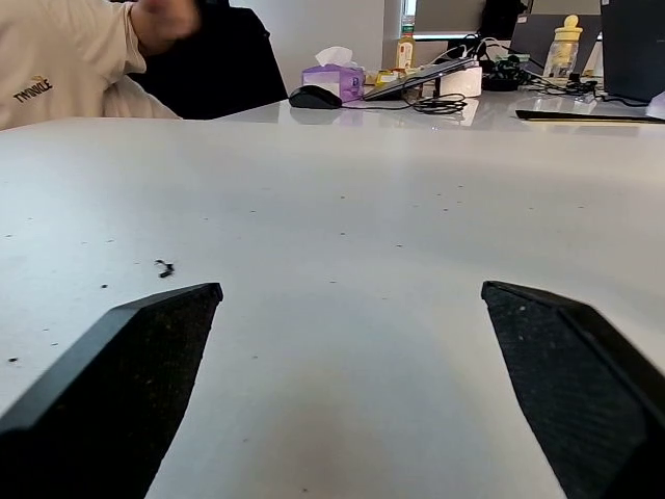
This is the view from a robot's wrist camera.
[request] Find the depth of pixel (312, 84). Answer in a sentence.
[reply] Pixel (312, 84) appears at a camera distance of 0.671 metres.
[request] Tell me the distance from the viewpoint to pixel (300, 363). Answer in a sentence.
[reply] The distance from the camera to pixel (300, 363) comes out to 0.121 metres.
[request] Could you estimate how far pixel (594, 324) is from the camera? Answer in a sentence.
[reply] Pixel (594, 324) lies at roughly 0.063 metres from the camera.
[request] I'd like the distance from the camera to pixel (61, 113). Answer in a sentence.
[reply] Pixel (61, 113) lies at roughly 0.610 metres from the camera.
[request] Compare the depth of pixel (321, 216) and pixel (343, 306). Which is farther? Answer in a sentence.
[reply] When pixel (321, 216) and pixel (343, 306) are compared by camera distance, the farther is pixel (321, 216).
[request] I want to know how far pixel (261, 377) is from pixel (321, 216). Answer in a sentence.
[reply] The real-world distance between pixel (261, 377) and pixel (321, 216) is approximately 0.133 metres.
